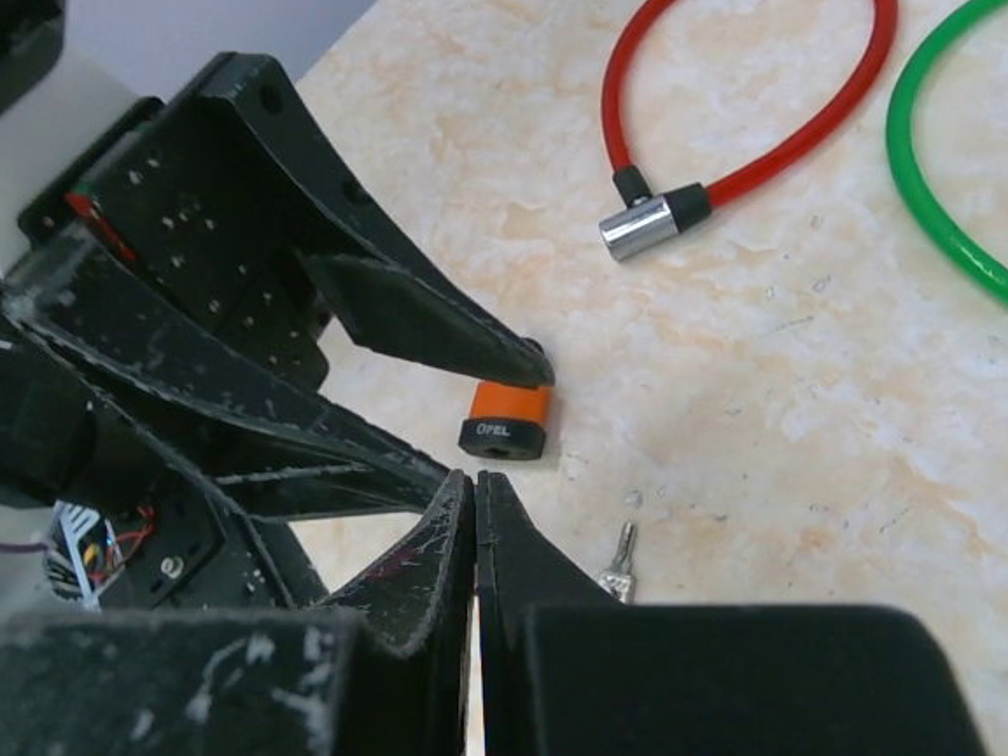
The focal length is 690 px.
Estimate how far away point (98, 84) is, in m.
0.17
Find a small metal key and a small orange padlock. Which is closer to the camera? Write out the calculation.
Small metal key: pixel (625, 583), depth ≈ 32.8 cm
Small orange padlock: pixel (508, 420), depth ≈ 36.8 cm
Comparison: 32.8 < 36.8
Closer to the camera: small metal key
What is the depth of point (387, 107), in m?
0.56
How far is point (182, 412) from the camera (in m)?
0.18
